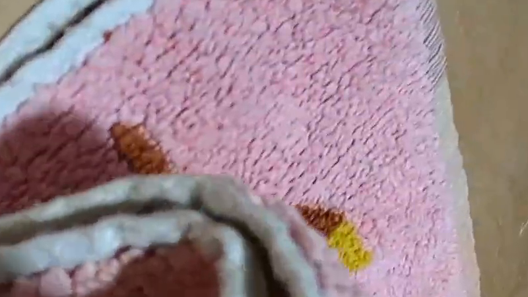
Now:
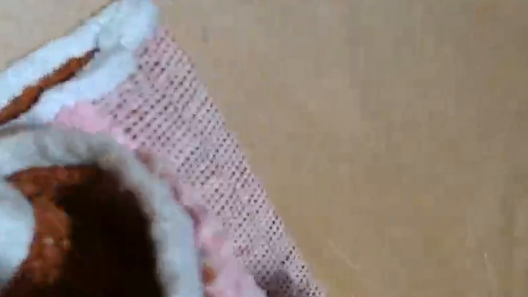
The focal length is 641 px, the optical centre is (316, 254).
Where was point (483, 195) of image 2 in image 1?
out of view
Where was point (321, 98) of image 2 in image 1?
out of view
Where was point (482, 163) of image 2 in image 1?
out of view
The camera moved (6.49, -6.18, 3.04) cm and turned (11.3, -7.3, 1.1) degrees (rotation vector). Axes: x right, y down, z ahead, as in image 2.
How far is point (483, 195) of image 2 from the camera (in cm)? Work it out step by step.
Same point in image 1: out of view, so can't triangulate
Depth ≈ 23.4 cm
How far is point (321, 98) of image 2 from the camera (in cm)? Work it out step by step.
Same point in image 1: out of view, so can't triangulate
Depth ≈ 16.5 cm
